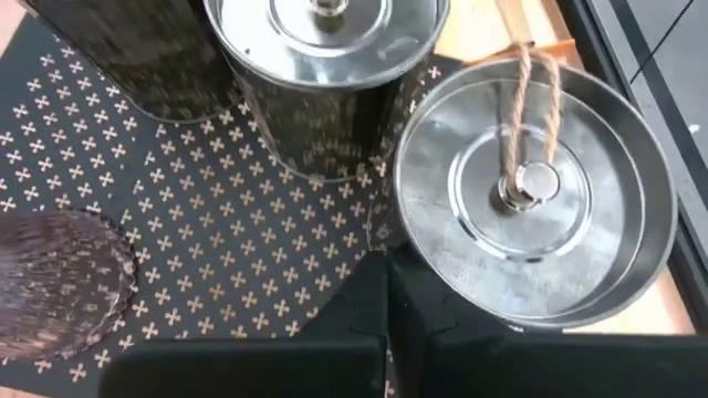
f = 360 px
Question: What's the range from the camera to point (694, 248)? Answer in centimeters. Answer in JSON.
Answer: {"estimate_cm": 31.0}

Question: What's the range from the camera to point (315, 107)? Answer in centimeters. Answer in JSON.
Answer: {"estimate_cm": 11.4}

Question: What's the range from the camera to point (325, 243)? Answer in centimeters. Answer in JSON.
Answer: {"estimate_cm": 17.9}

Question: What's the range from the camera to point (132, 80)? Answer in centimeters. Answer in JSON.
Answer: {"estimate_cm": 15.2}

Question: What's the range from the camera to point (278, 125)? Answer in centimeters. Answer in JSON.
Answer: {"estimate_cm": 13.6}

